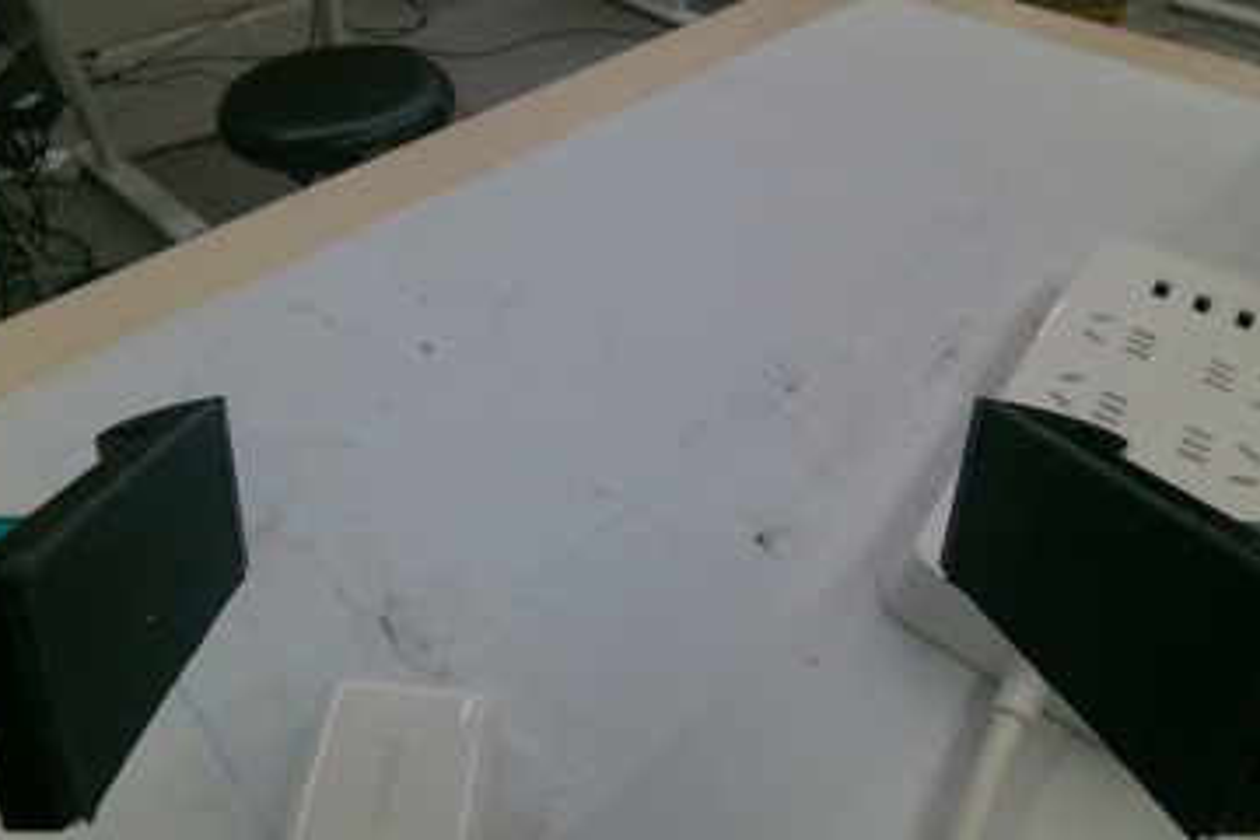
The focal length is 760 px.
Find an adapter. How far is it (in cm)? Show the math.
Position in the image: (397, 764)
Endpoints: (306, 761), (488, 761)
Size in the image = 488 − 306 = 182 px
Real size ≈ 4.4 cm
Depth = focal length × real size / size in the image = 760 × 4.4 / 182 = 18.4 cm
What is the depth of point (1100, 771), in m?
0.208
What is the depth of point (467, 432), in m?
0.291
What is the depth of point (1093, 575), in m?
0.076
